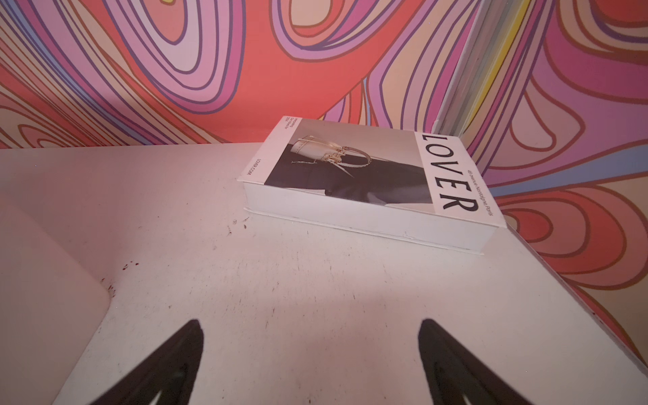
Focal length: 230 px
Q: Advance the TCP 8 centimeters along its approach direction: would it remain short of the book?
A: yes
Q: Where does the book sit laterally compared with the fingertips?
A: right by 7.7 centimeters
